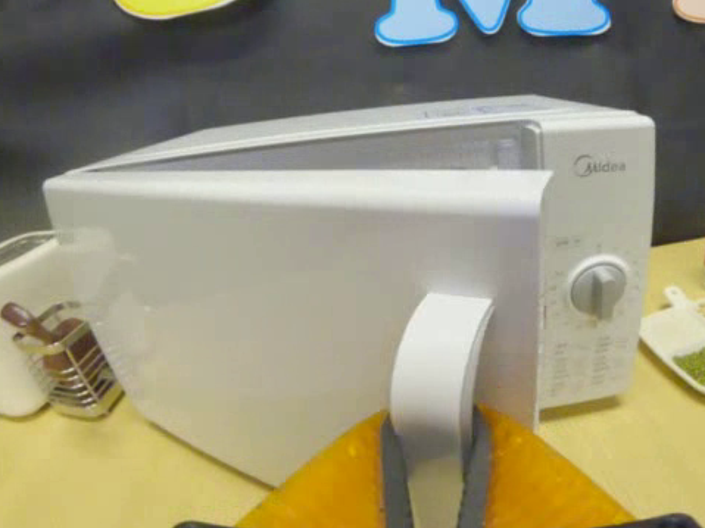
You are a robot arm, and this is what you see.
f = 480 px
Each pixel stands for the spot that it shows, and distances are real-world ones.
| pixel (339, 238) → pixel (599, 112) length | 22.3 cm |
| closer one (pixel (39, 297), pixel (339, 238)) | Pixel (339, 238) |
| distance from pixel (309, 408) to pixel (46, 299) | 44.6 cm |
| pixel (582, 9)-pixel (227, 272) closer to camera | Pixel (227, 272) |
